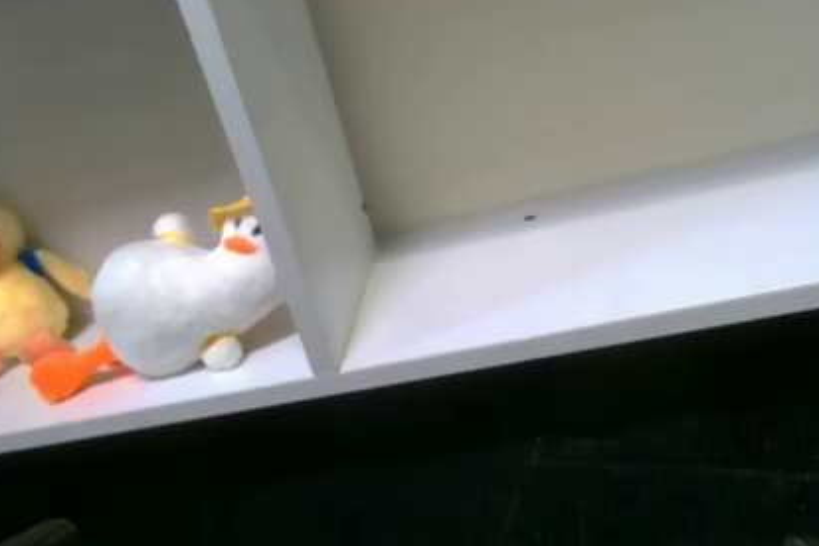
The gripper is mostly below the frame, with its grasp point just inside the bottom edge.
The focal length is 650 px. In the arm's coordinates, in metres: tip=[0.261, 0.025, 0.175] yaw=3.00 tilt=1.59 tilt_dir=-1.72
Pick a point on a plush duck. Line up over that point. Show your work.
Plush duck: at (12, 307)
Spot straight below the gripper: below the image
Error right in the image: about -0.281 m
Error up in the image: about 0.315 m
Image right, in the arm's axes = (cos(yaw), sin(yaw)) = (cos(3.00), sin(3.00)) = (-0.990, 0.141)
Image up, in the arm's axes = (-sin(yaw), cos(yaw)) = (-0.141, -0.990)
Move = error right * image right + error up * image up = -0.281 * (-0.990, 0.141) + 0.315 * (-0.141, -0.990) = (0.234, -0.351) m
New position = tip + move = (0.261, 0.025) + (0.234, -0.351) = (0.495, -0.326) m
Length of the move = sqrt(0.234^2 + (-0.351)^2) = 0.422 m
Lined up before the move (within 0.02 m)? 0.422 >= 0.02, so no
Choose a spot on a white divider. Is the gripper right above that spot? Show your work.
White divider: at (246, 14)
Spot straight below the gripper: below the image
Error right in the image: about -0.051 m
Error up in the image: about 0.257 m
Image right, in the arm's axes = (cos(yaw), sin(yaw)) = (cos(3.00), sin(3.00)) = (-0.990, 0.141)
Image up, in the arm's axes = (-sin(yaw), cos(yaw)) = (-0.141, -0.990)
Move = error right * image right + error up * image up = -0.051 * (-0.990, 0.141) + 0.257 * (-0.141, -0.990) = (0.014, -0.262) m
New position = tip + move = (0.261, 0.025) + (0.014, -0.262) = (0.275, -0.237) m
Length of the move = sqrt(0.014^2 + (-0.262)^2) = 0.262 m
Lined up (within 0.02 m)? 0.262 >= 0.02, so no
